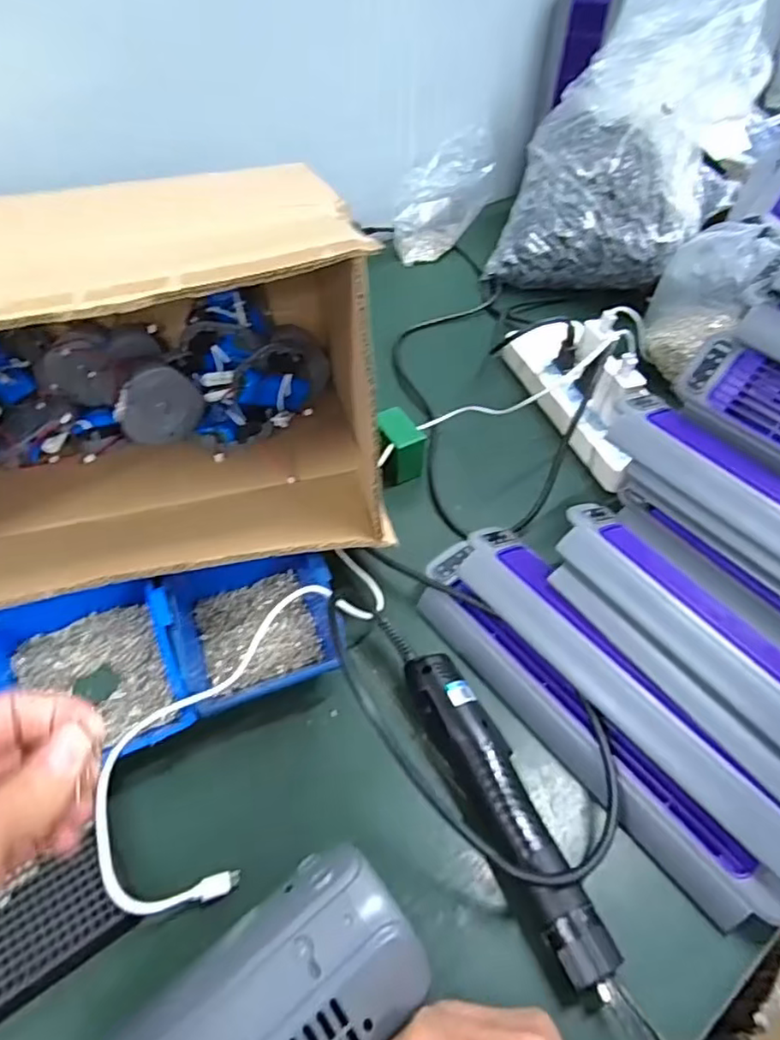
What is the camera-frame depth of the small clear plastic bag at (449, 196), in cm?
89.2
